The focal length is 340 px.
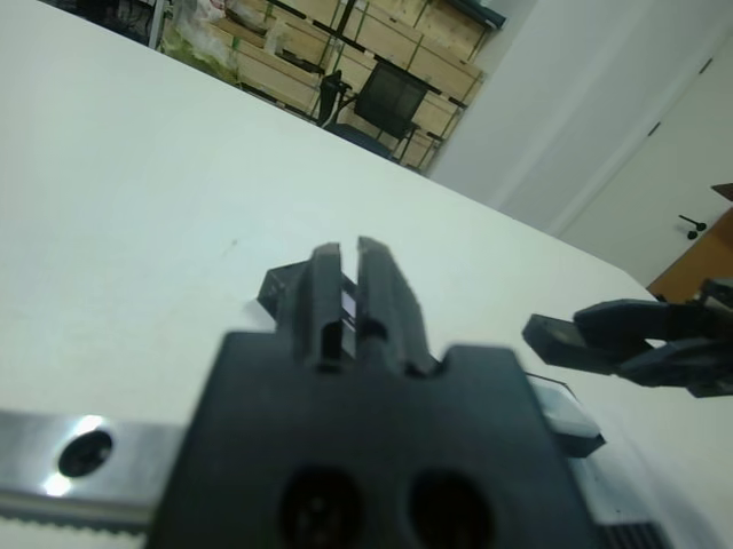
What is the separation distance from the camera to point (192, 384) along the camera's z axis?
0.523ft

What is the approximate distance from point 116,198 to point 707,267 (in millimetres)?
2907

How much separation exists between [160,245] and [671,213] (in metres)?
3.415

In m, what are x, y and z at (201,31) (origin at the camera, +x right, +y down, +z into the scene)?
(-0.977, -1.619, 2.204)

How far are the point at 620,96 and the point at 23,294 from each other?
12.547ft

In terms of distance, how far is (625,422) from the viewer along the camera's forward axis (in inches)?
11.66

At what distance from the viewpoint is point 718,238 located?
1.986 metres

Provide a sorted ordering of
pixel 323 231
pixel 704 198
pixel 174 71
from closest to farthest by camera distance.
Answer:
pixel 323 231, pixel 174 71, pixel 704 198

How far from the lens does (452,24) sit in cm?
289.2

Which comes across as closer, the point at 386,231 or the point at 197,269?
the point at 197,269

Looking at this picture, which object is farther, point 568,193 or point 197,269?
point 568,193

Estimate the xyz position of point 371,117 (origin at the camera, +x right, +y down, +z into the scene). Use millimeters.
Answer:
(183, -1311, 2771)

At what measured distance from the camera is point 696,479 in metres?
0.275

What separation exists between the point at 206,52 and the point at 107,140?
2.512 m

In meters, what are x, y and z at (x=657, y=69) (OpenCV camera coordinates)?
(2.475, -1.668, 2.603)

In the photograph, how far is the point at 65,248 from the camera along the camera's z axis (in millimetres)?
188

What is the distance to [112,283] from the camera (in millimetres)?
184

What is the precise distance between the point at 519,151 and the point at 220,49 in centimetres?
255.5

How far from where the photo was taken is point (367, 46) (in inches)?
109.74

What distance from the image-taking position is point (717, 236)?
2000 millimetres

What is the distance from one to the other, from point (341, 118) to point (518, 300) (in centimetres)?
284.5

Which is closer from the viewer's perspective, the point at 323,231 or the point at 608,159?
the point at 323,231

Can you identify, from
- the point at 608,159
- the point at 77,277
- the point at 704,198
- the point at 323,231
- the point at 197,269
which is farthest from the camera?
the point at 608,159
